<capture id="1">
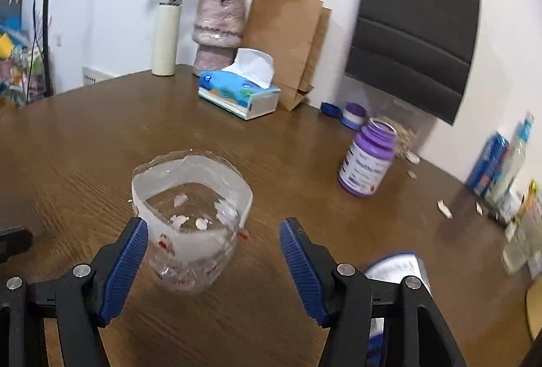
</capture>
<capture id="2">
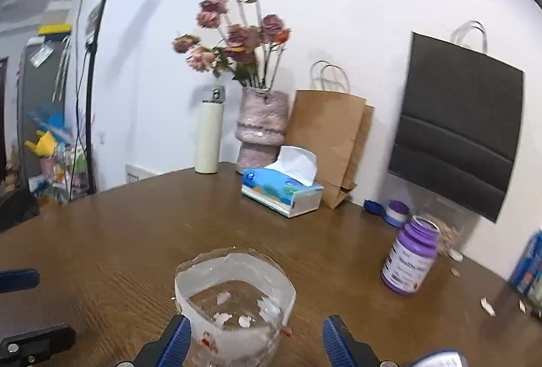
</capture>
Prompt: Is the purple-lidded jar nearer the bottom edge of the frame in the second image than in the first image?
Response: yes

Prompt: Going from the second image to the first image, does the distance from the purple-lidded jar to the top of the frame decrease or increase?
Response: decrease

